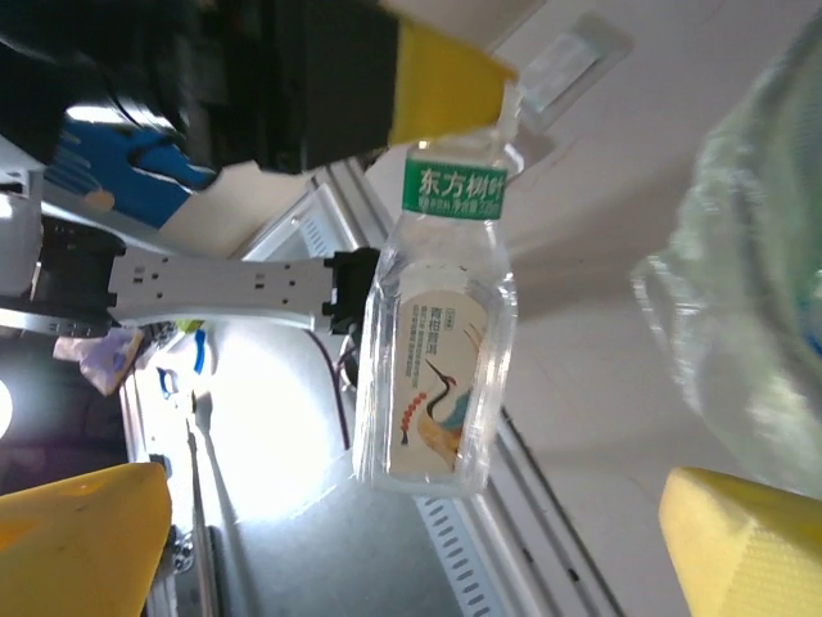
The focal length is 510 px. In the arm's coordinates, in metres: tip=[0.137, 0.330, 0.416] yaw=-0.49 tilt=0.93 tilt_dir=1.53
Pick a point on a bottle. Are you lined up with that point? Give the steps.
Bottle: at (441, 309)
Going straight down, the gripper lands at: (656, 489)
Offset right in the picture ≈ -0.027 m
Offset up in the picture ≈ 0.059 m
Picture right, in the arm's axes = (cos(yaw), sin(yaw)) = (cos(-0.49), sin(-0.49)) = (0.882, -0.471)
Picture up, in the arm's axes = (-sin(yaw), cos(yaw)) = (0.471, 0.882)
Move = offset right × picture right + offset up × picture up = -0.027 × (0.882, -0.471) + 0.059 × (0.471, 0.882) = (0.004, 0.065) m
Target = tip + move = (0.137, 0.330) + (0.004, 0.065) = (0.141, 0.395) m
Distance to move = √(0.004² + 0.065²) = 0.065 m
Lined up (within 0.02 m)? 0.065 ≥ 0.02, so no
